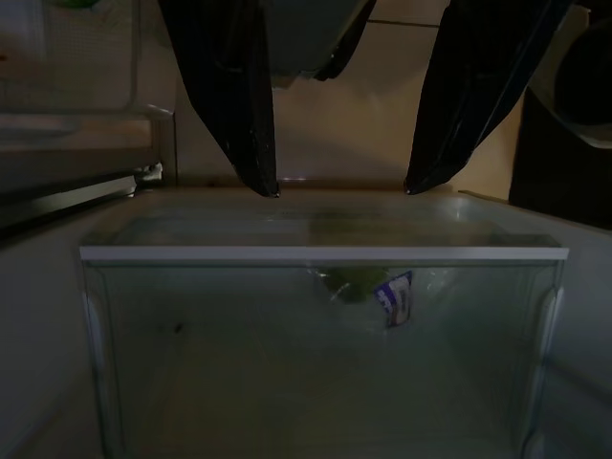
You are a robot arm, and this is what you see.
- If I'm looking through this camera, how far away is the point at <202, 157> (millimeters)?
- 630 mm
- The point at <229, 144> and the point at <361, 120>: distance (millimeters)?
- 596 mm
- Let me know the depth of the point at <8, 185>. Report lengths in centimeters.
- 23.8 cm
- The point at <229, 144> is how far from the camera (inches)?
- 3.3 in
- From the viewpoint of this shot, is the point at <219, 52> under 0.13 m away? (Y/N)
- Y
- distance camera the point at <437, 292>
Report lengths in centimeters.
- 51.8 cm
